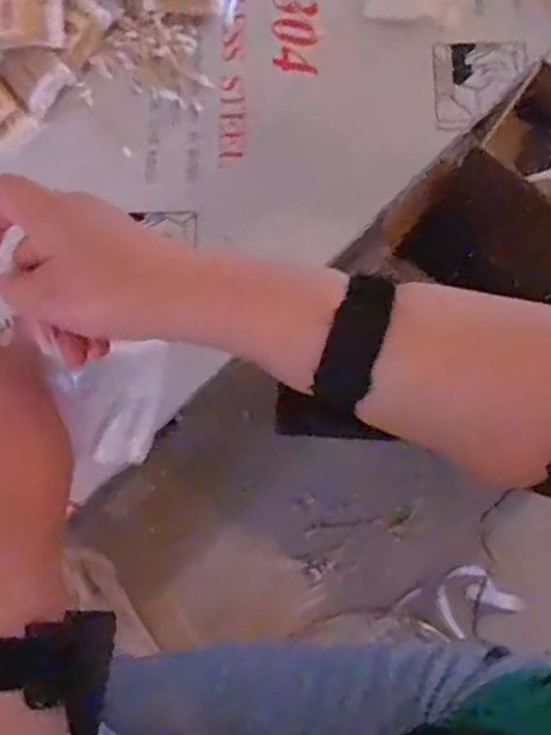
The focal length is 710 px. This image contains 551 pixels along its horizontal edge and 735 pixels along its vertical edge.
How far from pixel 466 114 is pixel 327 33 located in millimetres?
152

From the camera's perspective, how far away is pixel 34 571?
1.111 ft

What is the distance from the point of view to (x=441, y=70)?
695 mm

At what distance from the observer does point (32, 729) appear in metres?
0.30

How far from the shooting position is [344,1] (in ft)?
2.32

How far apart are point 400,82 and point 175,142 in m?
0.22

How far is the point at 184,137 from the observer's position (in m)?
0.67

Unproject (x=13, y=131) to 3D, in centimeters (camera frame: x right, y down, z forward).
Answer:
(-24.0, -21.5, 65.0)

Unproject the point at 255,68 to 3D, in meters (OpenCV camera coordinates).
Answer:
(-0.020, -0.289, 0.696)

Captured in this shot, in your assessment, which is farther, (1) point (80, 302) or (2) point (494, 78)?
(2) point (494, 78)

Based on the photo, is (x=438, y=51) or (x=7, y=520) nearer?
(x=7, y=520)

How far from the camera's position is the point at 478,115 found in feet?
2.25

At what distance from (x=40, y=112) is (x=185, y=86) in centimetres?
13.6

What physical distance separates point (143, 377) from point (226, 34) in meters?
0.37

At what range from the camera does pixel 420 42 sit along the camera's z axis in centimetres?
68.3

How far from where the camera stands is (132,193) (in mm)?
669

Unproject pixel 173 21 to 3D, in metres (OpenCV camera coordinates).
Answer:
(-0.097, -0.326, 0.678)

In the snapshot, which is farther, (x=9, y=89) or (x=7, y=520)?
(x=9, y=89)

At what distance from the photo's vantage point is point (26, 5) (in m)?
0.63

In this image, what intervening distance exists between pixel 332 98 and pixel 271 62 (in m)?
0.07

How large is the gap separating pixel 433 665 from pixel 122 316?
0.32 m
